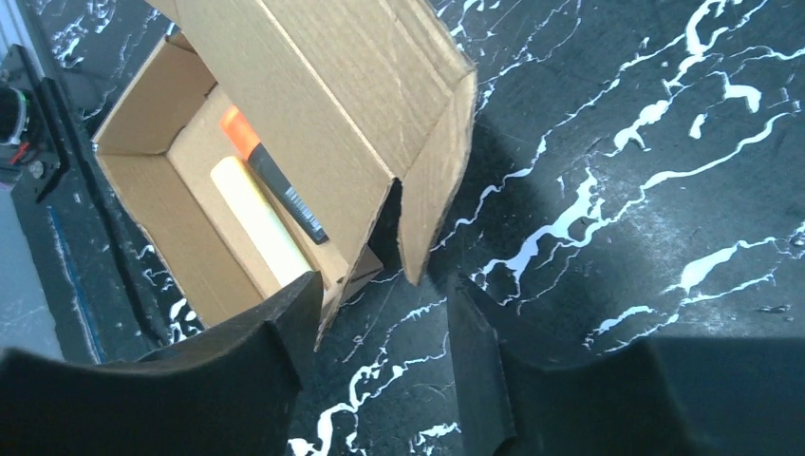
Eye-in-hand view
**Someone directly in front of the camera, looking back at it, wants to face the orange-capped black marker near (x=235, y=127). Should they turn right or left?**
right

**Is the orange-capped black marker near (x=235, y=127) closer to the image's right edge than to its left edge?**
no

